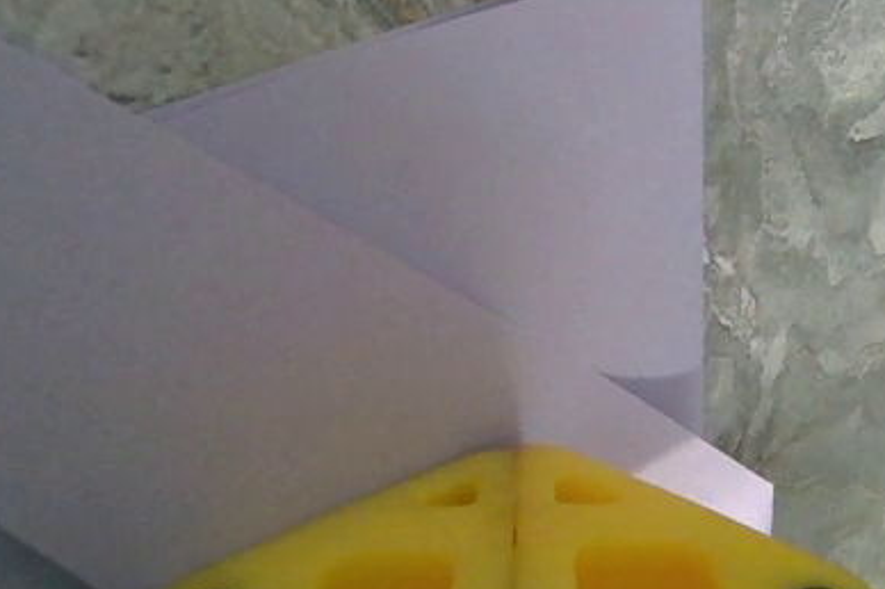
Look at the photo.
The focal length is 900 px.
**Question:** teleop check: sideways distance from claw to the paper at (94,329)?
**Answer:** Laterally, the paper at (94,329) lies away from the gripper tips by 27 mm left.

